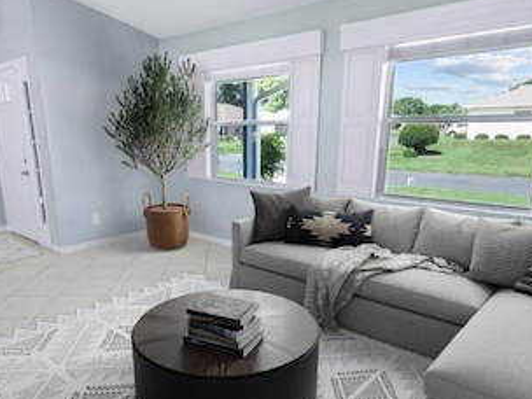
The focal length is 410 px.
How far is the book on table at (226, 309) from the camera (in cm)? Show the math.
Edge pixels: (189, 304), (253, 318)
Actual span ~ 28.2 cm
Apparent span = sqrt((253 - 189)**2 + (318 - 304)**2) = 66 px
Distance = focal length * actual span / apparent span = 410 * 28.2 / 66 = 175.2 cm
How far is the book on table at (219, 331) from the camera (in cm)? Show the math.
Edge pixels: (187, 331), (260, 331)
Actual span ~ 31.6 cm
Apparent span = 260 - 187 = 73 px
Distance = focal length * actual span / apparent span = 410 * 31.6 / 73 = 177.5 cm
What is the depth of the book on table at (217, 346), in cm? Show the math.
Edge pixels: (184, 342), (262, 342)
Actual span ~ 34.0 cm
Apparent span = 262 - 184 = 78 px
Distance = focal length * actual span / apparent span = 410 * 34.0 / 78 = 178.7 cm
